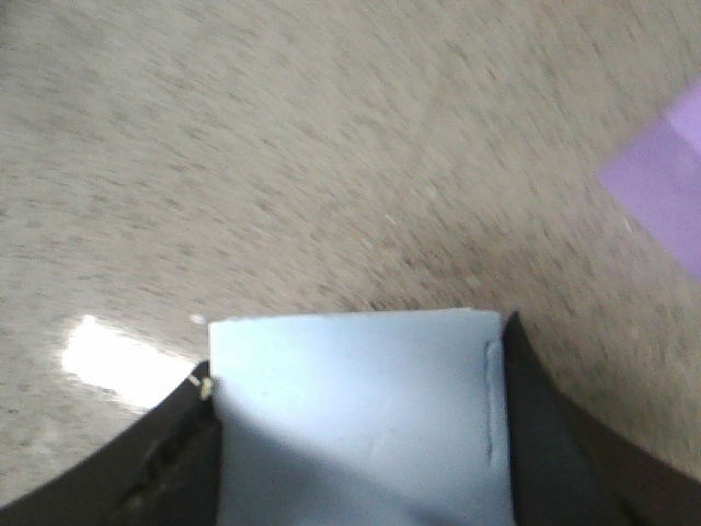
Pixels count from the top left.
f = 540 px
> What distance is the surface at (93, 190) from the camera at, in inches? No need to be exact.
approx. 10 inches
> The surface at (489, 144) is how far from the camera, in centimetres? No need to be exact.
approx. 25 centimetres
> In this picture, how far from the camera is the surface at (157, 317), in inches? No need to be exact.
approx. 9 inches
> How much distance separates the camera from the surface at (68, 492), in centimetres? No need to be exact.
approx. 7 centimetres
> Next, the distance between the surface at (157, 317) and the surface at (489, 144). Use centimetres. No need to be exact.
approx. 17 centimetres
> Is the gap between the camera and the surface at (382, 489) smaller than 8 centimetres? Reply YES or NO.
NO
